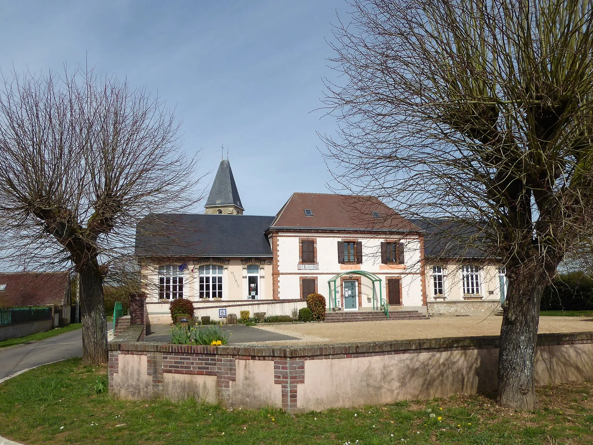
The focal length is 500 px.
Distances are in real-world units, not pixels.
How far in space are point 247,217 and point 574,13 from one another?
27.3 metres

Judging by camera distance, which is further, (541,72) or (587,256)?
(587,256)

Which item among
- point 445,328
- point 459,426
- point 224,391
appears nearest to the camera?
point 459,426

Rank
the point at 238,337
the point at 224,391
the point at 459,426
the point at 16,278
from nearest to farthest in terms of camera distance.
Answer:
the point at 459,426 → the point at 224,391 → the point at 238,337 → the point at 16,278

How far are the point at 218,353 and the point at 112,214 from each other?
5.75 m

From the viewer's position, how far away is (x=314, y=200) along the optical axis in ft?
108

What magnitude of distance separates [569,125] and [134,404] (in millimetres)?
7837

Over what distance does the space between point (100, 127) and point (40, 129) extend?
4.30 feet

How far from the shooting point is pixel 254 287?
2956 centimetres

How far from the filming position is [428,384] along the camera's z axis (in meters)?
7.92

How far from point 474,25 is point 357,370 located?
5273 millimetres

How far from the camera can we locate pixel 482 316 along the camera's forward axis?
29602mm

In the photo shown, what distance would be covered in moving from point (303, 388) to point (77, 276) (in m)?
9.20

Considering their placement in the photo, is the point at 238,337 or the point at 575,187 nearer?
the point at 575,187

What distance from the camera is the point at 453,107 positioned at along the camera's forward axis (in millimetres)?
7014

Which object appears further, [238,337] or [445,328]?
[445,328]

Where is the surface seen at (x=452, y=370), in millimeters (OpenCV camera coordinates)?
(2554, 2419, 8123)

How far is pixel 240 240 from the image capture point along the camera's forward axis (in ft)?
99.7

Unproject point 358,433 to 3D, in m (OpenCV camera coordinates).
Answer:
(0.76, 2.59, 6.11)

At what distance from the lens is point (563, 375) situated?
897cm

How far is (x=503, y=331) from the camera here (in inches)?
292

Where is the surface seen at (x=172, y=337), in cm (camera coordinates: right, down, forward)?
(-213, 197, 851)

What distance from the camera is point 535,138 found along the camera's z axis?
6.37 metres
